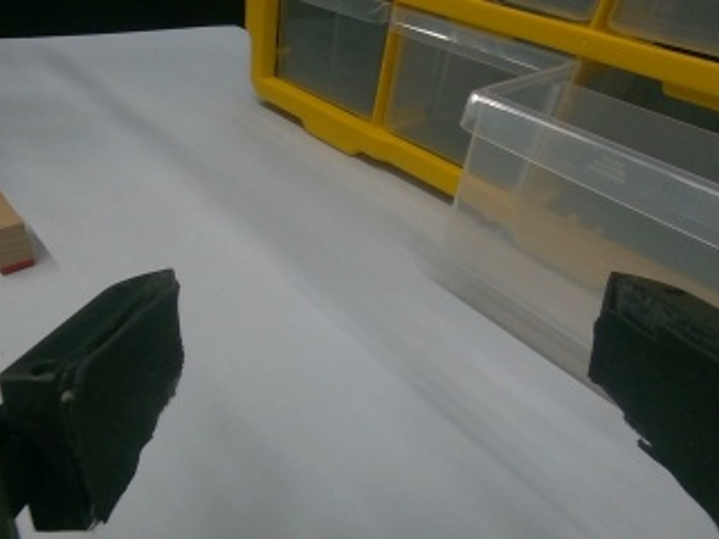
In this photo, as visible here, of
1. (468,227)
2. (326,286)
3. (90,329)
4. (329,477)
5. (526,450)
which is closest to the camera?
(90,329)

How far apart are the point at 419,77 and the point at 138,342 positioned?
0.29m

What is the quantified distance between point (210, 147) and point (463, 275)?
0.695 feet

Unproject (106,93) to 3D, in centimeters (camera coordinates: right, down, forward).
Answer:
(-21.1, -14.8, 39.6)

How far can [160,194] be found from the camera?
11.30 inches

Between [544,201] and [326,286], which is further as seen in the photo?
[326,286]

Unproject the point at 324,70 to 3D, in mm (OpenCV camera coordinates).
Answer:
(-27, -151, 370)

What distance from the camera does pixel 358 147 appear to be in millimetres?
358

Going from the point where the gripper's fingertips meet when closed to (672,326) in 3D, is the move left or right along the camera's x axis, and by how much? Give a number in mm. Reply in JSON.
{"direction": "right", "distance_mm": 42}

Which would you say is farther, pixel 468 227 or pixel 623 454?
pixel 468 227

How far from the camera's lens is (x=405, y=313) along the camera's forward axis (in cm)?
23.7

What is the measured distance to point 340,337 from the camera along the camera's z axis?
0.22 m

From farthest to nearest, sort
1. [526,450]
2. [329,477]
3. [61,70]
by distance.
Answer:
[61,70]
[526,450]
[329,477]

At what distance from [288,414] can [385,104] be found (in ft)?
0.78

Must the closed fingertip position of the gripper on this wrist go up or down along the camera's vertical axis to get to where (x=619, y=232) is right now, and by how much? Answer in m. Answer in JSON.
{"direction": "up", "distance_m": 0.020}

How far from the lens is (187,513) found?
0.15 meters

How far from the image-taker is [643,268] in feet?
0.58

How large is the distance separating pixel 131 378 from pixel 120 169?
0.27 m

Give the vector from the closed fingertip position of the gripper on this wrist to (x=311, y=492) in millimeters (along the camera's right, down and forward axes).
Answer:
(-19, 67, 47)

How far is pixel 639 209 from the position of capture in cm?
15.9

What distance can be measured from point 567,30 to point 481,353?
0.17m

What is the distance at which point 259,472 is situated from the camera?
16.2cm

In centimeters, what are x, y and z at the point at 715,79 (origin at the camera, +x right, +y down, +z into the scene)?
(15.1, -8.1, 21.4)

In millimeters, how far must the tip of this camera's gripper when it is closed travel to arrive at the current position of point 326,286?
133

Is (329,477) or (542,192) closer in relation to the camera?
(329,477)

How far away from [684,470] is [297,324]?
0.17 meters

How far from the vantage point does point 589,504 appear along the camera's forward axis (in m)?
0.17
